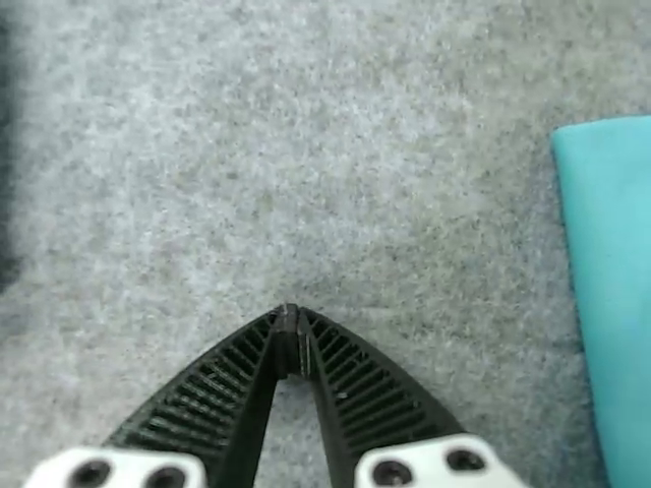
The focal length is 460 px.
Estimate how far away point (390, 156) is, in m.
0.12
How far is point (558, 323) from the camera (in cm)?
12.1
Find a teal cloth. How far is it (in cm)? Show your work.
Position in the image: (604, 155)
Endpoints: (601, 121), (601, 447)
Apparent size = 447 - 121 = 326 px
Physical size ≈ 7.9 cm
Depth = focal length · physical size / apparent size = 460 · 7.9 / 326 = 11.1 cm
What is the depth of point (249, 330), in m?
0.11
